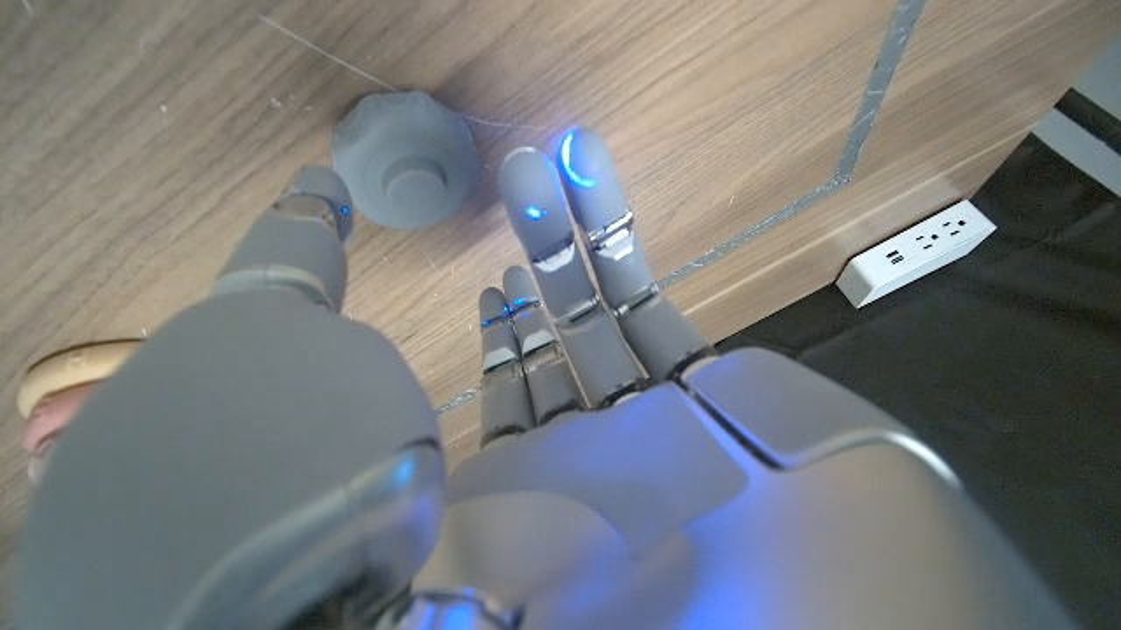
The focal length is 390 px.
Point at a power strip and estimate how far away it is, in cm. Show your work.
Location: (920, 251)
Opposite edges: (903, 231), (925, 273)
Span in pixels = sqrt((925 - 903)^2 + (273 - 231)^2) = 47 px
Real span ≈ 5.4 cm
Distance = focal length * real span / span in pixels = 390 * 5.4 / 47 = 44.8 cm
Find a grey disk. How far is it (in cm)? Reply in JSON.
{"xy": [407, 161], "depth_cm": 15.6}
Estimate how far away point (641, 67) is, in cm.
18.4
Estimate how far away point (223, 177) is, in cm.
15.8
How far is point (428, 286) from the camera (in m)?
0.252
